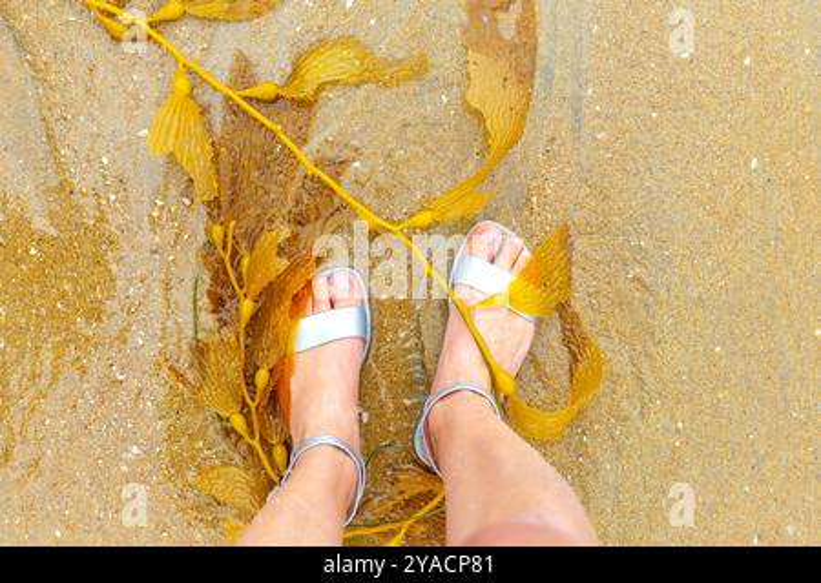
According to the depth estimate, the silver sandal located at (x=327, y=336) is 115.4 cm from the camera.
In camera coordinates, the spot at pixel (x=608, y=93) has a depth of 112.8 cm.
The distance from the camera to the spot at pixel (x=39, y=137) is 110.9 cm.
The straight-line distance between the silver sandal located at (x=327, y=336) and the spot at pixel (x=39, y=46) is 38.6 cm.
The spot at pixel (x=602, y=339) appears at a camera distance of 113.5 cm.
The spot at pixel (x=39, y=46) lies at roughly 110.3 cm from the camera.
